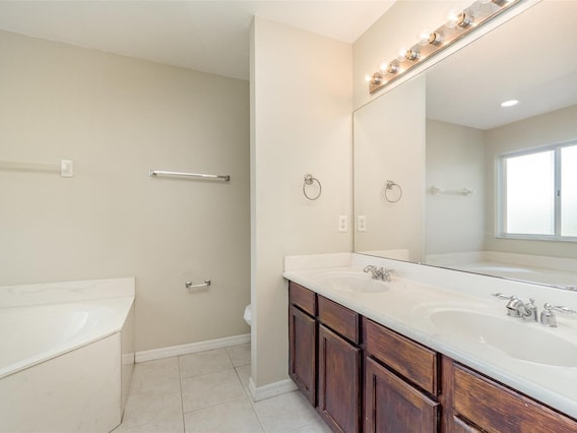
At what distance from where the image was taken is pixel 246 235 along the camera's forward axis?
2.73m

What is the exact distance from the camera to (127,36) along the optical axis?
2.11 meters

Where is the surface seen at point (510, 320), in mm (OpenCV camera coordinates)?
(792, 371, 943)

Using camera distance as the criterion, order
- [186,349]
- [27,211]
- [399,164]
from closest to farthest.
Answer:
[399,164] → [27,211] → [186,349]

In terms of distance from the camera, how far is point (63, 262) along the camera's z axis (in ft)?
7.17

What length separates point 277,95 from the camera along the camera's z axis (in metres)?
1.89

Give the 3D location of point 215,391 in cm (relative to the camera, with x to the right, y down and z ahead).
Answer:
(-50, 121, 192)

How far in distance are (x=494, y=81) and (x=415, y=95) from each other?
453 millimetres

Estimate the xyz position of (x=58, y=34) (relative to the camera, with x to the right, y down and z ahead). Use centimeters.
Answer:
(-169, -135, 210)

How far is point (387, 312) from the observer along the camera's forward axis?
105 cm

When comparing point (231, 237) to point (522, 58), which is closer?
point (522, 58)

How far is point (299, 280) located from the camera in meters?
1.69

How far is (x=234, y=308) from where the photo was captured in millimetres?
2670

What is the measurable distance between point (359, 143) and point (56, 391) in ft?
7.56

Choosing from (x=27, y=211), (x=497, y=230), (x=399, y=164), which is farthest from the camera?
(x=27, y=211)

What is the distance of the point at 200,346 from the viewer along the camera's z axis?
2.54m

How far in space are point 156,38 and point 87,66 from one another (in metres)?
0.64

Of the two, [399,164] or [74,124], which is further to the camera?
[74,124]

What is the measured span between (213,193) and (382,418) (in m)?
2.16

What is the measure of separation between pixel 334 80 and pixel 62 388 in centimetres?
250

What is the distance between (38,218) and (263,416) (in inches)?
84.2

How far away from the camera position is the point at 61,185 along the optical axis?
2.18m

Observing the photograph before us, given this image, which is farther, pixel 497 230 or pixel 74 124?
pixel 74 124
